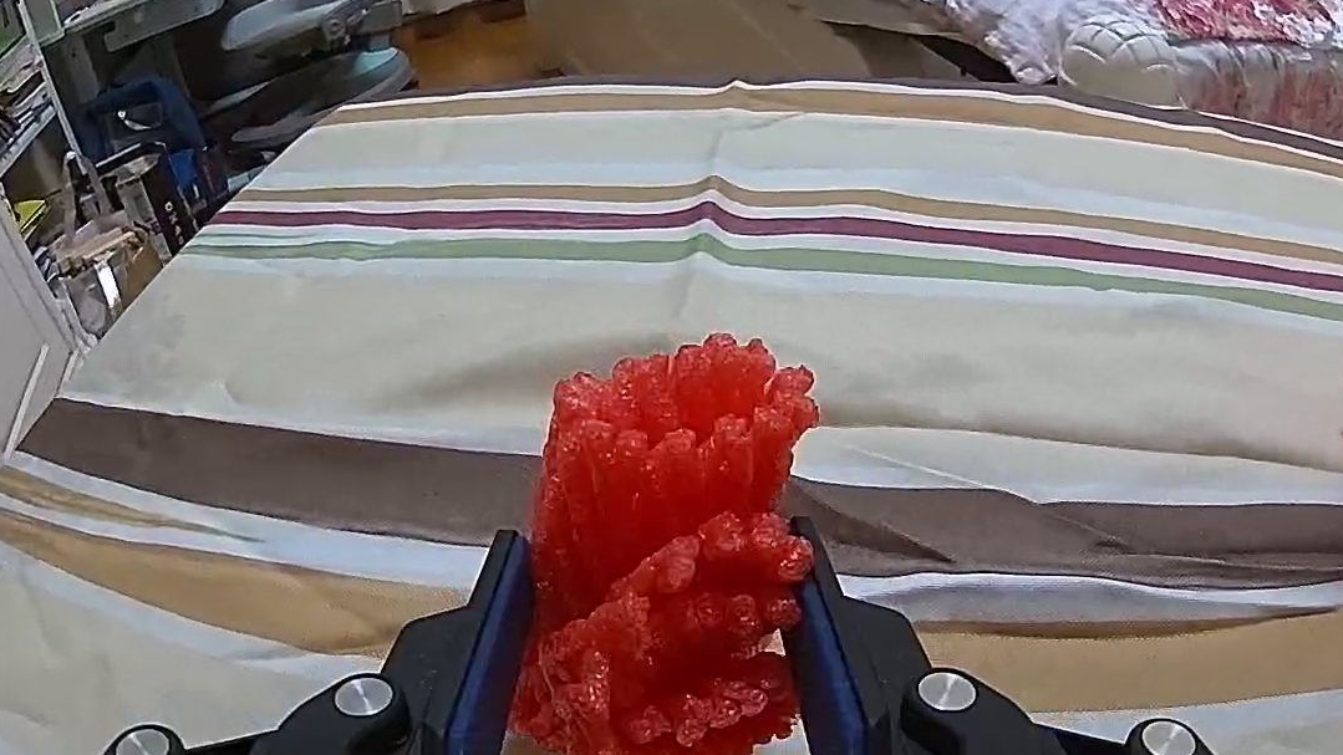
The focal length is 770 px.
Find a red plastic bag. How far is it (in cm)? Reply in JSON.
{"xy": [665, 560], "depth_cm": 9.3}
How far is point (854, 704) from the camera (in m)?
0.075
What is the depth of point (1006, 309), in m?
0.227
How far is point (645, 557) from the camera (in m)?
0.098
